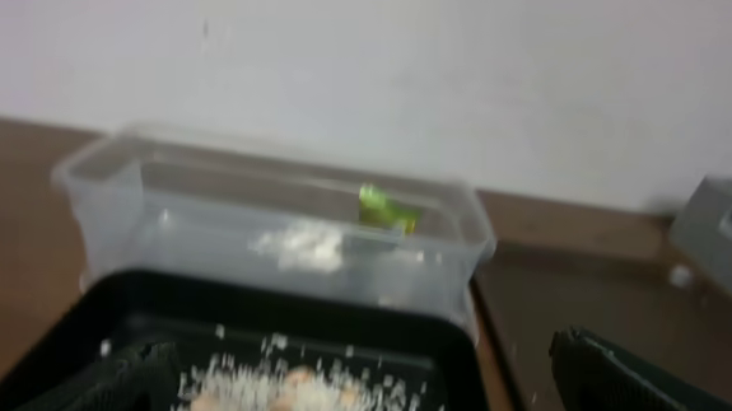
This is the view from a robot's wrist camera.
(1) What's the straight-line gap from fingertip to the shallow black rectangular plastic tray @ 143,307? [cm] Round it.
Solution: approximately 28cm
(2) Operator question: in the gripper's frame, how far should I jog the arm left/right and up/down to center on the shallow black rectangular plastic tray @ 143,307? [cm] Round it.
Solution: left: 17cm / down: 13cm
